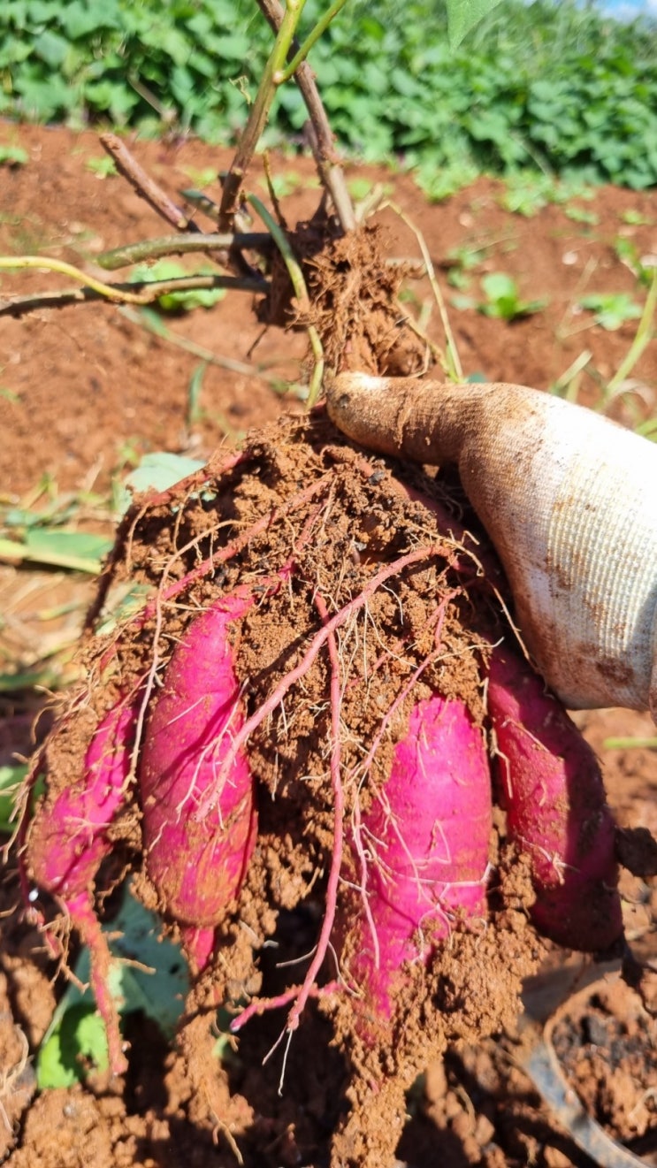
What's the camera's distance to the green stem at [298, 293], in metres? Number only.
0.376
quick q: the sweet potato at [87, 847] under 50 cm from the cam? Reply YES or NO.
YES.
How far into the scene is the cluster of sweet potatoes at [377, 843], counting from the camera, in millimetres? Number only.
330
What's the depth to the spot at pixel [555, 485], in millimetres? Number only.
311
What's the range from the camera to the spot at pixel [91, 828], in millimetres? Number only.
361
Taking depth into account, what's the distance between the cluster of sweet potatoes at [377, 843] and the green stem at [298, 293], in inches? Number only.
7.7
